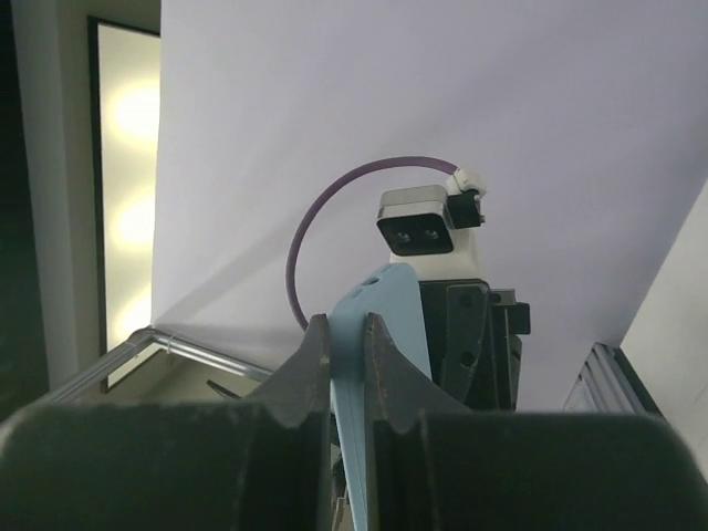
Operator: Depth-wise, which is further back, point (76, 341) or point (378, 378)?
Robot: Point (76, 341).
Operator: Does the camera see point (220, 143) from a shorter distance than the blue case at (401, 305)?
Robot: Nope.
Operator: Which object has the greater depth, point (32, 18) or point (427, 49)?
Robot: Point (32, 18).
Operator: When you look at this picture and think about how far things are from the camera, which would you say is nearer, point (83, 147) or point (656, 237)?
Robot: Point (656, 237).
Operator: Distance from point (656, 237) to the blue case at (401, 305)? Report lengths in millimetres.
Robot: 706 mm.
